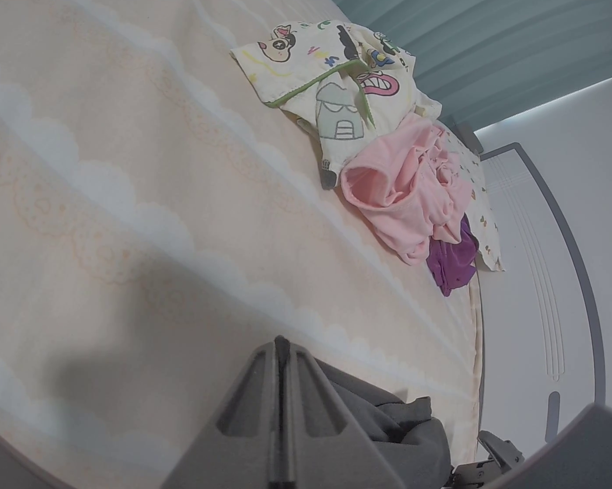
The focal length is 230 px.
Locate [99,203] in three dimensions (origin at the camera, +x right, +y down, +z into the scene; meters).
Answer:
(-0.071, -0.013, 0.059)

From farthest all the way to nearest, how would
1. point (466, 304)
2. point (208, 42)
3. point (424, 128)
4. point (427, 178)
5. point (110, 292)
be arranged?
point (466, 304), point (427, 178), point (424, 128), point (208, 42), point (110, 292)

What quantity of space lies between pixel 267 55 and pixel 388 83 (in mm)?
107

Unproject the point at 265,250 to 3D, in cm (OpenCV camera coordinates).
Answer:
(-2.0, 0.3, 11.1)

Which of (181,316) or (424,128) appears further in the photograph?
(424,128)

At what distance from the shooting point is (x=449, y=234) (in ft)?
0.894

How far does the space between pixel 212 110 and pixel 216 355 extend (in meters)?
0.120

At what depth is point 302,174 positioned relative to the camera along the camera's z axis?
5.76 inches

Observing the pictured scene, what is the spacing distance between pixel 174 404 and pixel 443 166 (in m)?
0.335

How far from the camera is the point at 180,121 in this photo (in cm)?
8.8

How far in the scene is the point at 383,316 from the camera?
0.613ft

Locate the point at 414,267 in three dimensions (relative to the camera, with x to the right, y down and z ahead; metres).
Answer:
(0.138, 0.030, 0.279)

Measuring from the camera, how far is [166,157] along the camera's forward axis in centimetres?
8.0

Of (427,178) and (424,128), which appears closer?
(424,128)

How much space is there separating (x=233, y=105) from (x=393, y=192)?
0.129 m

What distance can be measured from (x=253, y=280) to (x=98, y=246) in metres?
0.065

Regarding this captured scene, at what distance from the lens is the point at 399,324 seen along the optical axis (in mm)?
209

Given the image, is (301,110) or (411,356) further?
(411,356)

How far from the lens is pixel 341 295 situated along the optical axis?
0.149 metres

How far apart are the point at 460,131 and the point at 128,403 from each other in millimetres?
1694

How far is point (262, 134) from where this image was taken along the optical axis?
0.418 ft

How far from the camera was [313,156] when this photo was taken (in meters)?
0.162

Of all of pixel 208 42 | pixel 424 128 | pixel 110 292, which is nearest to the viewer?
pixel 110 292
